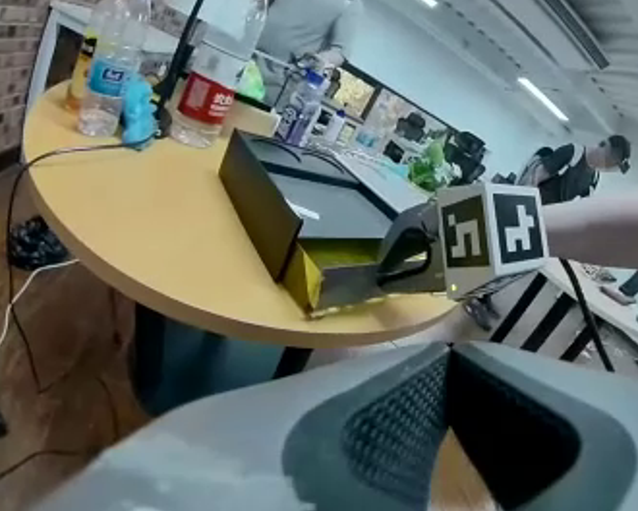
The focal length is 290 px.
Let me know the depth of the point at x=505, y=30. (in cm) Approximately 252.1 cm.
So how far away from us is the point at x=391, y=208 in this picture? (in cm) It's about 44.9 cm away.
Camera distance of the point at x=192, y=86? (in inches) It's 18.2 in away.
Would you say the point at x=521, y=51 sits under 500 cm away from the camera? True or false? True
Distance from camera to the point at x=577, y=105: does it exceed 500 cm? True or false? False
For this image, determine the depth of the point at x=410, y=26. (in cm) Approximately 324.2 cm.
